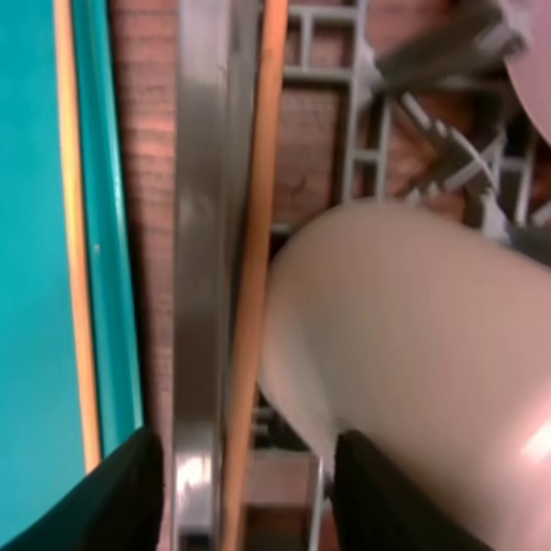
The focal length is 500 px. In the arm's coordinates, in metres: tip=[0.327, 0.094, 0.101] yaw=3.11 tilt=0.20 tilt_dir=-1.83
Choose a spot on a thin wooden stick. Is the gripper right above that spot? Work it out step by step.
Thin wooden stick: at (267, 192)
Where the gripper would land: (239, 351)
Error right in the picture ~ 0.009 m
Error up in the picture ~ 0.044 m
Picture right, in the arm's axes = (cos(yaw), sin(yaw)) = (cos(3.11), sin(3.11)) = (-1.000, 0.032)
Picture up, in the arm's axes = (-sin(yaw), cos(yaw)) = (-0.032, -1.000)
Move = error right * picture right + error up * picture up = 0.009 * (-1.000, 0.032) + 0.044 * (-0.032, -1.000) = (-0.010, -0.044) m
New position = tip + move = (0.327, 0.094) + (-0.010, -0.044) = (0.317, 0.050) m
Distance to move = sqrt((-0.010)**2 + (-0.044)**2) = 0.045 m
Lined up (within 0.02 m)? 0.045 >= 0.02, so no
